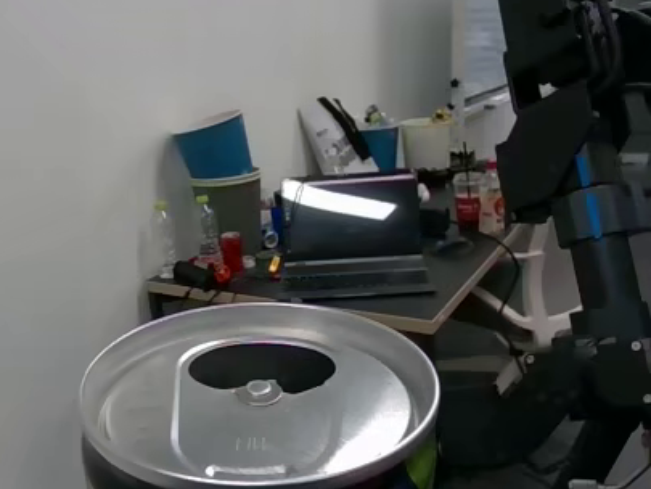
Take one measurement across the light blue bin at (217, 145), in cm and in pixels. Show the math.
Physical size ~ 17.7 cm
Opposite edges: (182, 154), (245, 141)
Size in the image = sqrt((245 - 182)**2 + (154 - 141)**2) = 64 px
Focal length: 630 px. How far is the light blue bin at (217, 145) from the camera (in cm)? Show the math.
Distance from the camera = focal length * physical size / size in the image = 630 * 17.7 / 64 = 174.2 cm
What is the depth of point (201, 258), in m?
1.728
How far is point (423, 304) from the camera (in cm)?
135.5
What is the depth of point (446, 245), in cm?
165.3
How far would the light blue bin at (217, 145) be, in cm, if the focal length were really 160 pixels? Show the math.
Distance from the camera = focal length * physical size / size in the image = 160 * 17.7 / 64 = 44.2 cm
